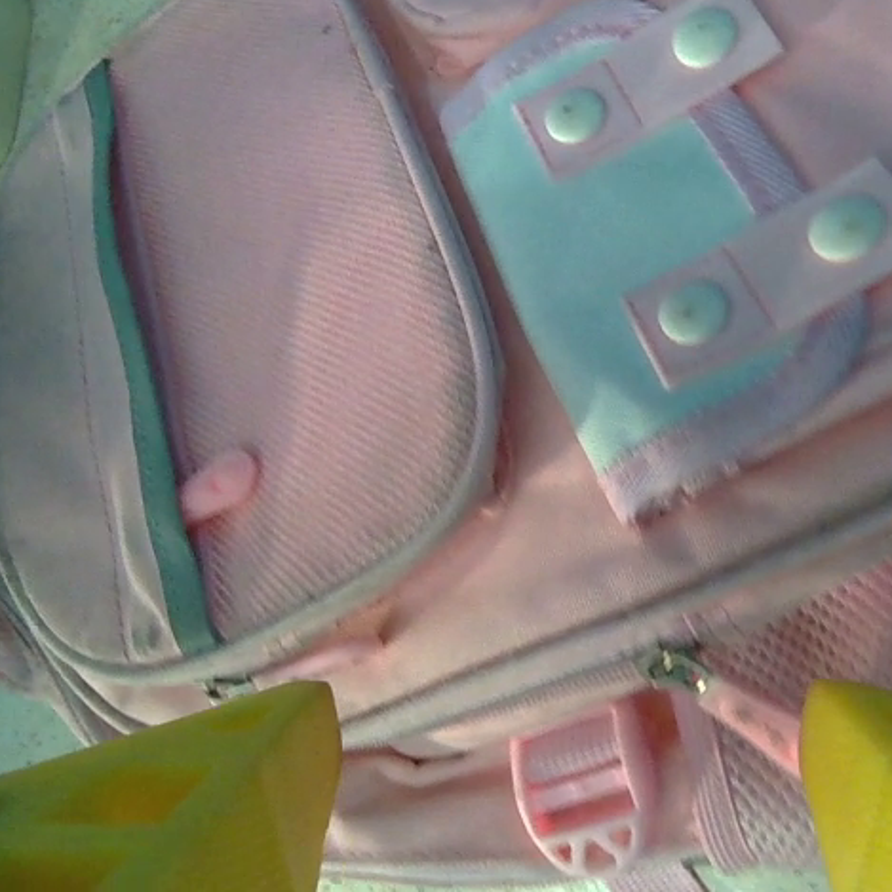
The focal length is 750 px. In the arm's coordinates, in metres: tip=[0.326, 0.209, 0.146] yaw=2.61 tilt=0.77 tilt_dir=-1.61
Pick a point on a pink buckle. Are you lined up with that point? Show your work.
Pink buckle: at (584, 811)
Going straight down, the gripper lands at: (700, 672)
Offset right in the image ≈ -0.033 m
Offset up in the image ≈ -0.033 m
Image right, in the arm's axes = (cos(yaw), sin(yaw)) = (cos(2.61), sin(2.61)) = (-0.862, 0.507)
Image up, in the arm's axes = (-sin(yaw), cos(yaw)) = (-0.507, -0.862)
Move = offset right * image right + offset up * image up = -0.033 * (-0.862, 0.507) + (-0.033) * (-0.507, -0.862) = (0.045, 0.012) m
Target = tip + move = (0.326, 0.209) + (0.045, 0.012) = (0.371, 0.221) m
Length of the move = sqrt(0.045^2 + 0.012^2) = 0.047 m
Lined up (within 0.02 m)? 0.047 >= 0.02, so no
